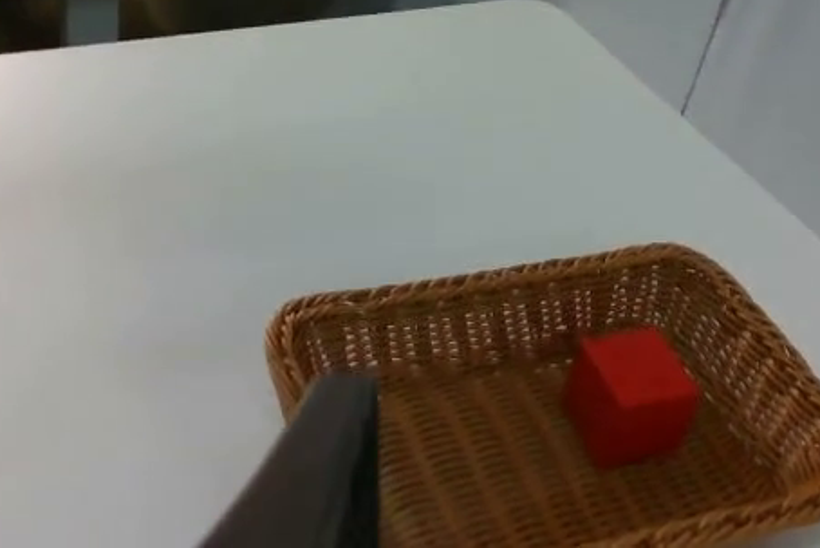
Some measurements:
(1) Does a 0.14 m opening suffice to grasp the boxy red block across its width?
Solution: yes
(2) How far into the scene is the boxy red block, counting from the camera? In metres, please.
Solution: 0.583
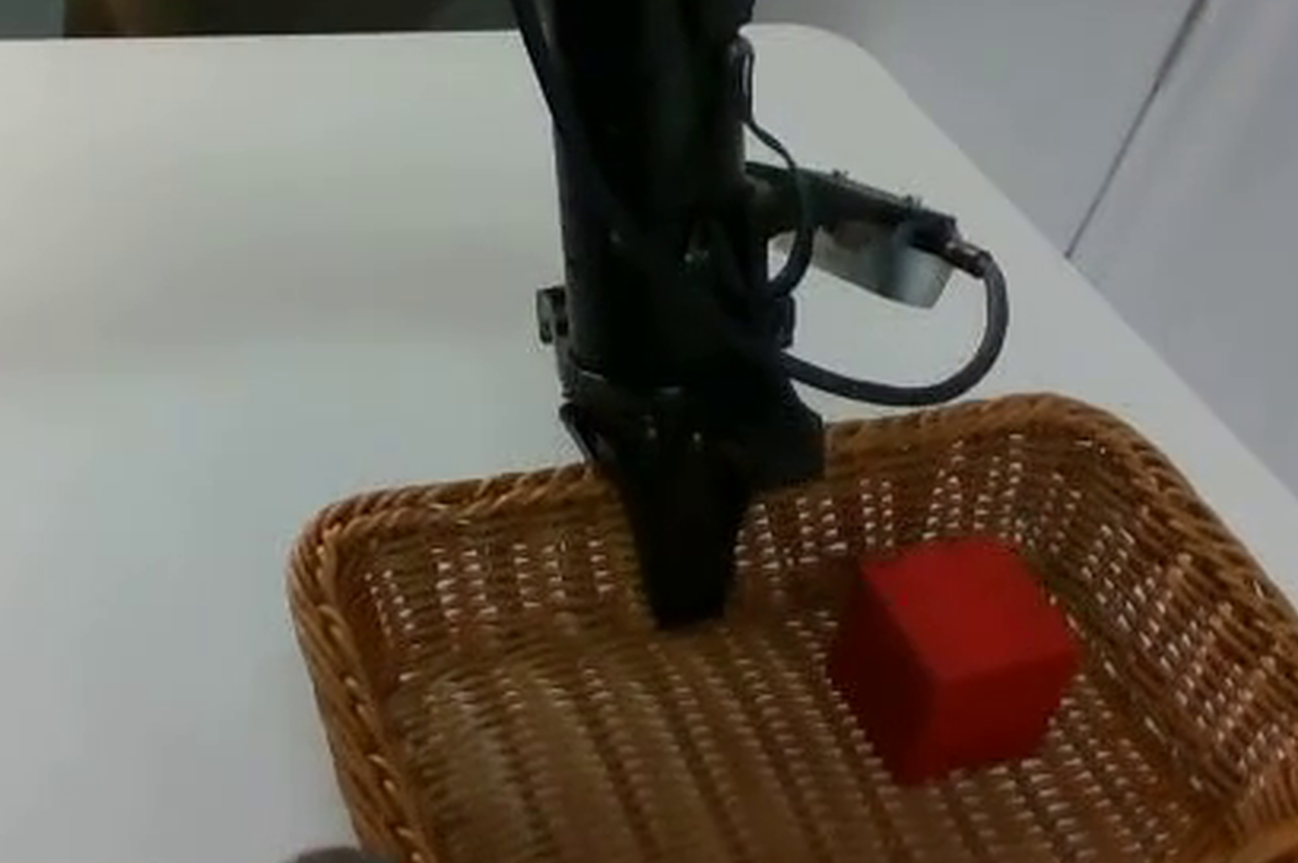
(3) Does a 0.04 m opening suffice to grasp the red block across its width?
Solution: no
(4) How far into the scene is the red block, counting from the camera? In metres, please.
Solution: 0.600
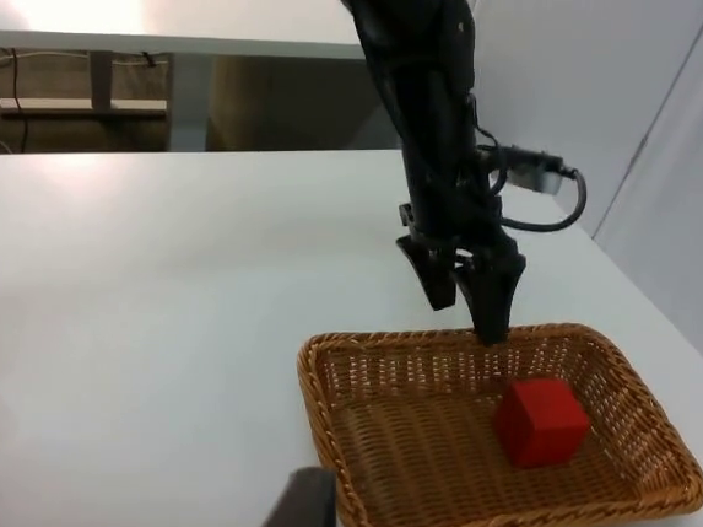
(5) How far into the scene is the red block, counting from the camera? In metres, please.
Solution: 0.576
